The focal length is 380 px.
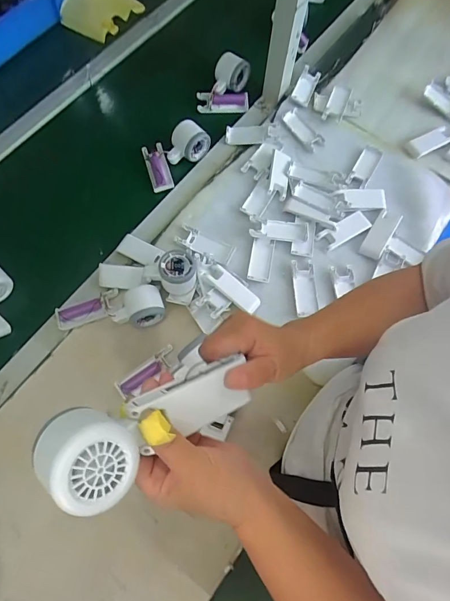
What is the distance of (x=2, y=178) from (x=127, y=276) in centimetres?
42.4

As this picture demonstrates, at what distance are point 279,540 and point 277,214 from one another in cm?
53.0

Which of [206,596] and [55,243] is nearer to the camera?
[206,596]

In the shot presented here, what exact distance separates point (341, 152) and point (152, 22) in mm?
510

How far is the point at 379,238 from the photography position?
0.692m

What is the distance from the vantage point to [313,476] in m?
0.411

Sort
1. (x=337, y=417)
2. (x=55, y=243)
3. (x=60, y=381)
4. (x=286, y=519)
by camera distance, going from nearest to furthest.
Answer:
(x=286, y=519), (x=337, y=417), (x=60, y=381), (x=55, y=243)

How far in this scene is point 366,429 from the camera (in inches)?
10.80

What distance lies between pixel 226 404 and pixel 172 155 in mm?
563

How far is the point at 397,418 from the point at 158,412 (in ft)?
0.546

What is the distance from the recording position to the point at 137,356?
627 mm

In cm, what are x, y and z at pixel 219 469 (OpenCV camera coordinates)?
(-0.4, 12.5, 27.9)

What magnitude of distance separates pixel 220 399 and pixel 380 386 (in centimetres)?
12.2

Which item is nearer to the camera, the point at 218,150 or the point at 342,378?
the point at 342,378

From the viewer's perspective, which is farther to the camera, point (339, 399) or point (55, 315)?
point (55, 315)

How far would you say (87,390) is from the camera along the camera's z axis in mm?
608

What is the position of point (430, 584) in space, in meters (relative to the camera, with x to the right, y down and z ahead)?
(0.109, 0.150, 0.201)

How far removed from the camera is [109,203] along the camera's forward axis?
76.2cm

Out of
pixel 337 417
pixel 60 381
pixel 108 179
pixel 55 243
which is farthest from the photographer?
pixel 55 243

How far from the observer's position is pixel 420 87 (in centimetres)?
103.0

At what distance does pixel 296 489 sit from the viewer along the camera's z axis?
1.400 ft

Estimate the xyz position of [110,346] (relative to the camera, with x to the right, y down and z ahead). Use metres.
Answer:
(-0.189, 0.076, 0.621)

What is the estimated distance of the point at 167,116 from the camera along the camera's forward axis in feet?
2.710
